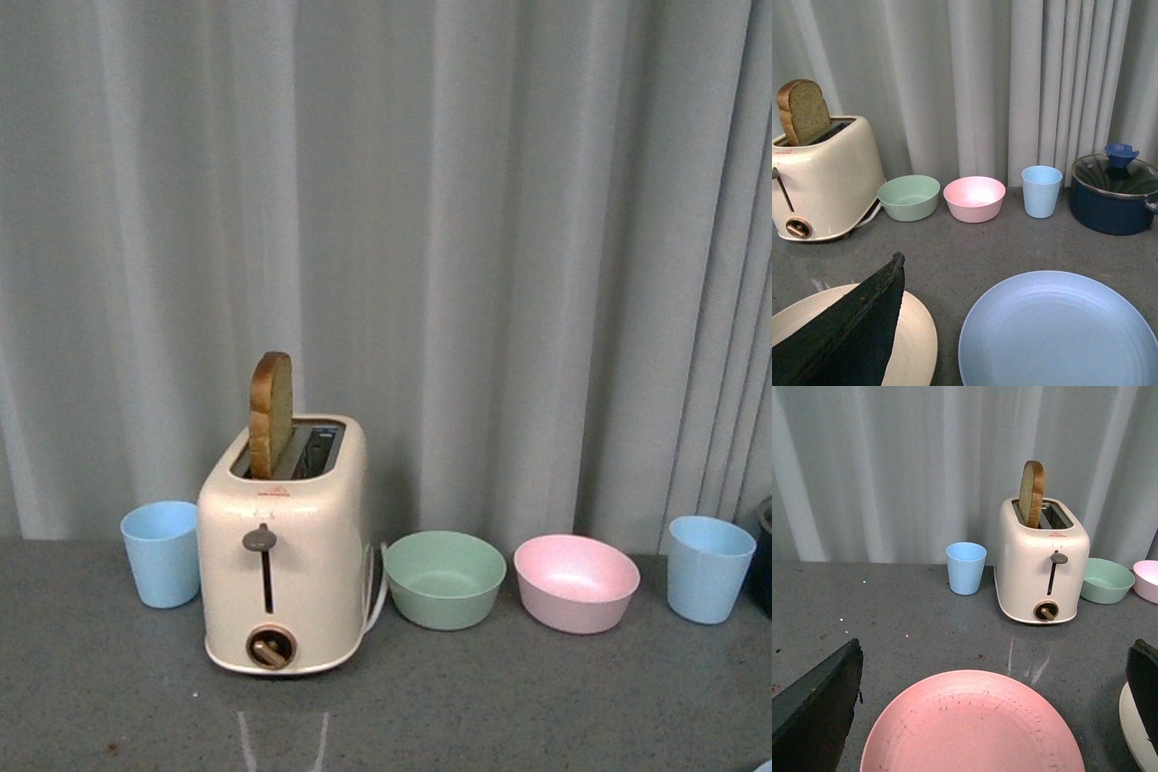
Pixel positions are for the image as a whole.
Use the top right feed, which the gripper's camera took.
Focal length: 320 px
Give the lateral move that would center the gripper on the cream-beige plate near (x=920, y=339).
10.9 cm left

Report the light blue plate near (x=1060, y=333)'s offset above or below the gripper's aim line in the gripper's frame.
27.3 cm down

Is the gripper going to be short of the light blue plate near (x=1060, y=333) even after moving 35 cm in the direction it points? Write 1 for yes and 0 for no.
0

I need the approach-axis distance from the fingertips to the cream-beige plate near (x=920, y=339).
15.9 cm

